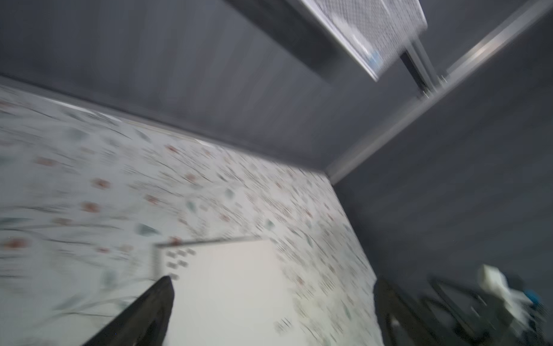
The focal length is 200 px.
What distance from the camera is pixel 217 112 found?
50.8 centimetres

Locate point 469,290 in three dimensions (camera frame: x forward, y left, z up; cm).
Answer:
(32.5, -30.4, -17.3)

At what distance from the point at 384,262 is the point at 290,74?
651 mm

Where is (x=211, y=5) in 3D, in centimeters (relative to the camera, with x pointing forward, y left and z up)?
(34.1, 11.1, 26.8)

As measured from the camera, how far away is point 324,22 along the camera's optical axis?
30.3 centimetres

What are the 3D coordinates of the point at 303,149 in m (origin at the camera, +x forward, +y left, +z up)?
(0.727, -0.097, 0.080)

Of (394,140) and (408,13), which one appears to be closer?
(408,13)

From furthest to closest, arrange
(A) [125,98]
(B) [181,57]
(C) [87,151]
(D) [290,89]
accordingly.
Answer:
(D) [290,89]
(A) [125,98]
(B) [181,57]
(C) [87,151]

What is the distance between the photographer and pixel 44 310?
21.1 cm

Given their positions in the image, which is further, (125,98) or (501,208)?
(501,208)

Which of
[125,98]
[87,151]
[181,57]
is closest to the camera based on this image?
[87,151]

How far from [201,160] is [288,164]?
314 millimetres

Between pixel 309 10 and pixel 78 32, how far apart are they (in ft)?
1.208

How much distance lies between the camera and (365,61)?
1.181 feet

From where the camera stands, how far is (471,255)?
549mm

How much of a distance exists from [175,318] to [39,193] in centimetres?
23.5

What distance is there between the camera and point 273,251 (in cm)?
44.7

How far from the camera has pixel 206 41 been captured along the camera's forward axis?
381 mm

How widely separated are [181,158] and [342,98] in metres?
0.465

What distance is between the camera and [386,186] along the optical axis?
28.99 inches

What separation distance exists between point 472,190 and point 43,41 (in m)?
0.977

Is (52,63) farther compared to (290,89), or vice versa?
(290,89)

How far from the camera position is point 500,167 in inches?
21.02
